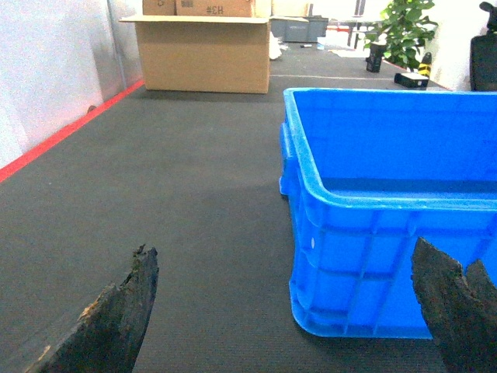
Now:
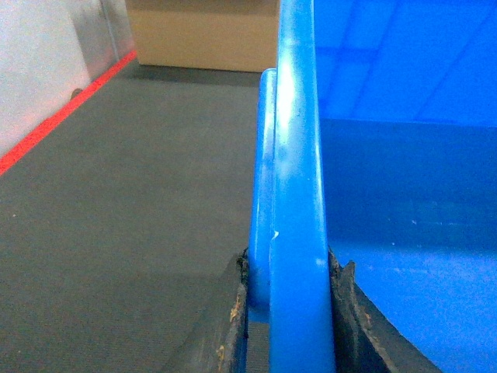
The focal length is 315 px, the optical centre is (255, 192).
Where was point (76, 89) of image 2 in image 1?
[91, 106]
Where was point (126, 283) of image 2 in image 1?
[158, 218]
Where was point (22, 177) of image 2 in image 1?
[54, 161]
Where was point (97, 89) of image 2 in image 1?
[110, 106]
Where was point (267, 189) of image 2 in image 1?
moved
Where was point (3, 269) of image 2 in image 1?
[49, 214]
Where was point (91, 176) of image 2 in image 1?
[115, 158]
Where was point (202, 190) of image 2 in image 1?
[214, 164]
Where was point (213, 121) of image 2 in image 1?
[216, 124]
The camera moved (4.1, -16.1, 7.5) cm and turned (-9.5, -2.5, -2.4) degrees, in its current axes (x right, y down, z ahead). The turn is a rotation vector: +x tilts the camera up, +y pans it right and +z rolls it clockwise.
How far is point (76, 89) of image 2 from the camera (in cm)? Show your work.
Match in image 1: (91, 106)
Lens distortion: small
Corrected for the turn = (91, 106) rotated by (9.5, 2.5, 2.4) degrees = (103, 42)
Disparity in y = 42 - 89 = -47 px
Pixels from centre = 42 - 192 = -150 px
Depth = (focal length * move down - pixels from centre * move ahead) / disparity = (315 * (-16.1) - (-150) * 7.5) / (-47) = (-5071.5 - (-1125)) / (-47) = -3946.5 / (-47) = 84.0 cm
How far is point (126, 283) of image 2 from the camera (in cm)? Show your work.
Match in image 1: (158, 218)
Lens distortion: small
Corrected for the turn = (158, 218) rotated by (9.5, 2.5, 2.4) degrees = (173, 162)
Disparity in y = 162 - 283 = -121 px
Pixels from centre = 162 - 192 = -30 px
Depth = (focal length * move down - pixels from centre * move ahead) / disparity = (315 * (-16.1) - (-30) * 7.5) / (-121) = (-5071.5 - (-225)) / (-121) = -4846.5 / (-121) = 40.1 cm
